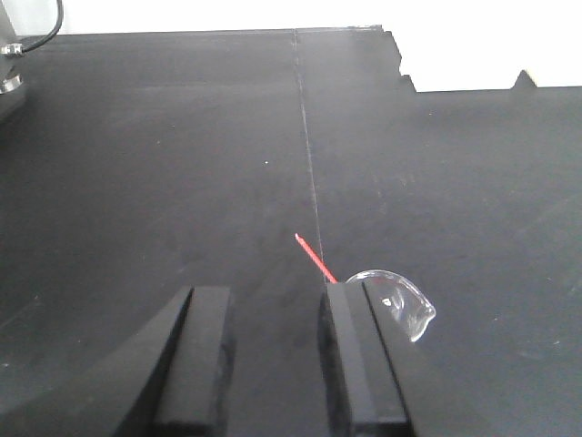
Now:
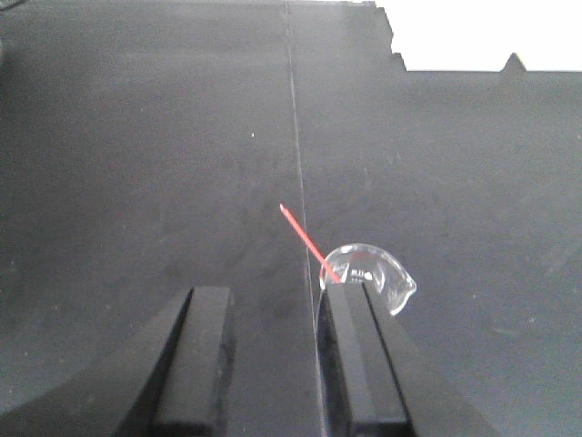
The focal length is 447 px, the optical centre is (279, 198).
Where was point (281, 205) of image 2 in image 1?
[296, 234]
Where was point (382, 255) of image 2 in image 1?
[399, 280]
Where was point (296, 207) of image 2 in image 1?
[311, 233]
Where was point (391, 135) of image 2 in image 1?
[404, 157]
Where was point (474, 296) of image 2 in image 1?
[495, 319]
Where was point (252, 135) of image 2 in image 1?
[266, 162]
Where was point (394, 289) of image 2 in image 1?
[413, 315]
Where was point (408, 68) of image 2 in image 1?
[418, 90]
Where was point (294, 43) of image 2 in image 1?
[304, 70]
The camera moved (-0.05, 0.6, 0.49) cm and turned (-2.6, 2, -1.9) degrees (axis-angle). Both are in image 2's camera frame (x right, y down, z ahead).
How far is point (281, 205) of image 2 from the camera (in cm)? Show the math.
In image 1: (296, 234)
Lens distortion: small
With the camera's turn undone = (296, 234) rotated by (2.6, -2, 1.9) degrees = (280, 214)
Parallax in y = 214 - 205 = 9 px, too small to triangulate
Estimated depth ≈ 42.6 cm
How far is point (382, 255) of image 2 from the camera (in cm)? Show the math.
In image 1: (399, 280)
Lens distortion: small
With the camera's turn undone = (399, 280) rotated by (2.6, -2, 1.9) degrees = (379, 262)
Parallax in y = 262 - 255 = 7 px, too small to triangulate
Estimated depth ≈ 30.7 cm
